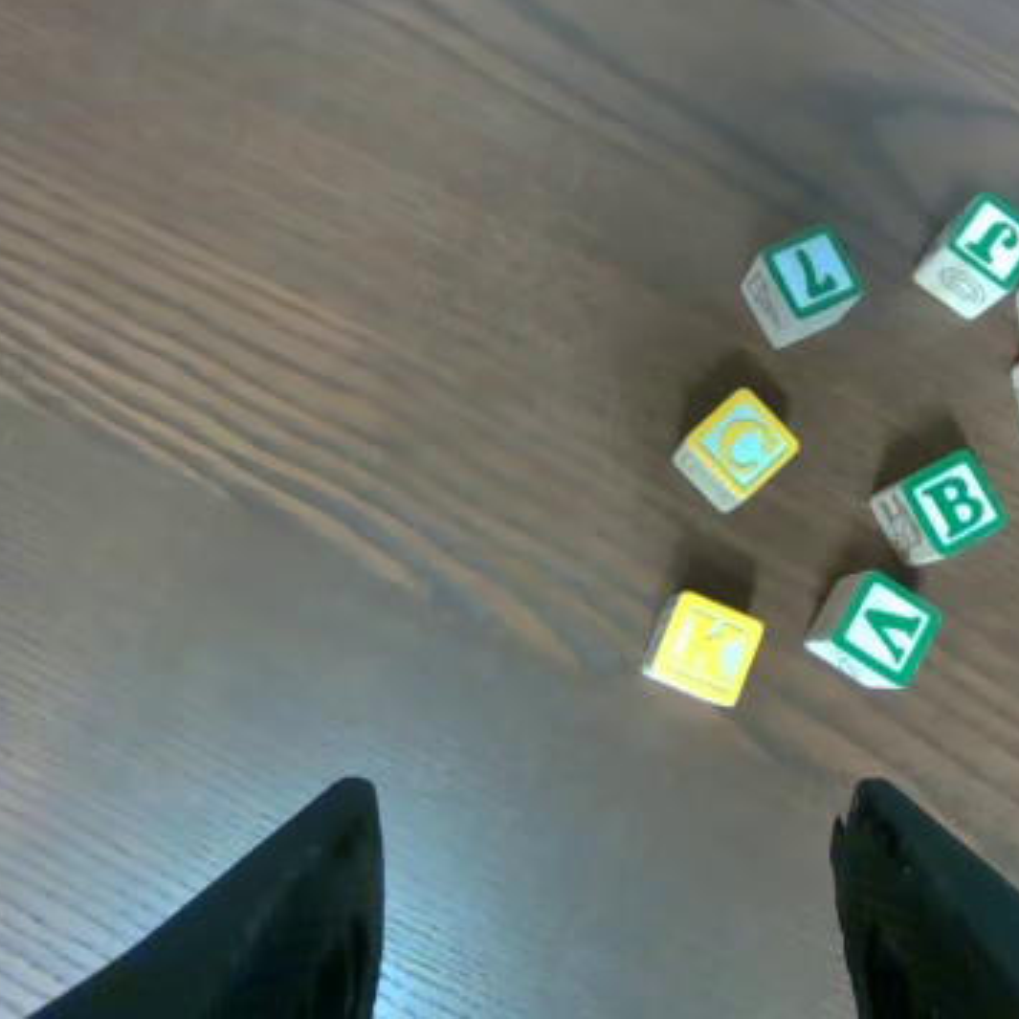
[request] Can I get the width of the yellow cube at [707, 635] (inches)?
[reply] 1.3
[request] What does the green-faced cube at [805, 285] measure across (inches)?
[reply] 1.5
[request] What's the z-distance of the yellow cube at [707, 635] from the camera (inches)?
[reply] 12.2
